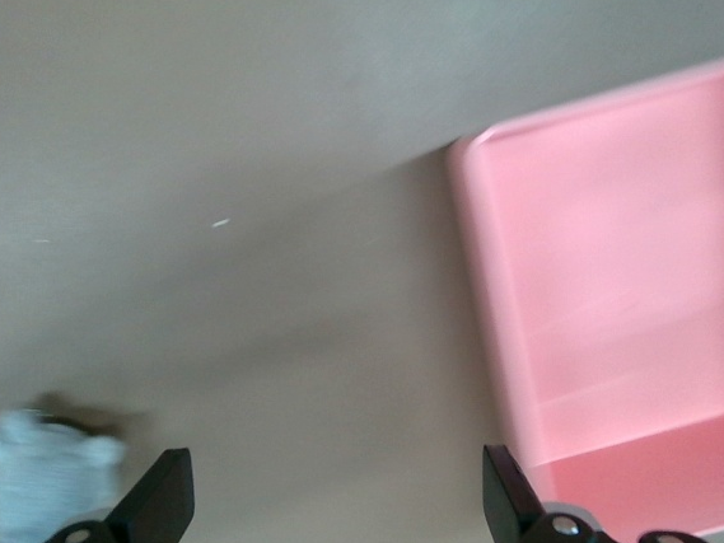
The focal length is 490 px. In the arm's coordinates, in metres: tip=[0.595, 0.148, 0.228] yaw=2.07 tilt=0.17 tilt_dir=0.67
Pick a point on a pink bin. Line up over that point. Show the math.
Pink bin: at (617, 210)
Where the gripper would land: (344, 271)
Gap right in the image ≈ 0.213 m
Gap up in the image ≈ 0.042 m
Image right, in the arm's axes = (cos(yaw), sin(yaw)) = (cos(2.07), sin(2.07)) = (-0.479, 0.878)
Image up, in the arm's axes = (-sin(yaw), cos(yaw)) = (-0.878, -0.479)
Move = gap right × image right + gap up × image up = 0.213 × (-0.479, 0.878) + 0.042 × (-0.878, -0.479) = (-0.139, 0.167) m
Goal = tip + move = (0.595, 0.148) + (-0.139, 0.167) = (0.456, 0.315) m
Length of the move = √((-0.139)² + 0.167²) = 0.217 m
Already lined up (within 0.02 m)? 0.217 ≥ 0.02, so no
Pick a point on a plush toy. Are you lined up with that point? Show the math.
Plush toy: at (52, 476)
Where the gripper would land: (344, 271)
Gap right in the image ≈ -0.240 m
Gap up in the image ≈ -0.161 m
Image right, in the arm's axes = (cos(yaw), sin(yaw)) = (cos(2.07), sin(2.07)) = (-0.479, 0.878)
Image up, in the arm's axes = (-sin(yaw), cos(yaw)) = (-0.878, -0.479)
Move = gap right × image right + gap up × image up = -0.240 × (-0.479, 0.878) + (-0.161) × (-0.878, -0.479) = (0.256, -0.134) m
Goal = tip + move = (0.595, 0.148) + (0.256, -0.134) = (0.851, 0.014) m
Length of the move = √(0.256² + (-0.134)²) = 0.289 m
Lined up (within 0.02 m)? 0.289 ≥ 0.02, so no
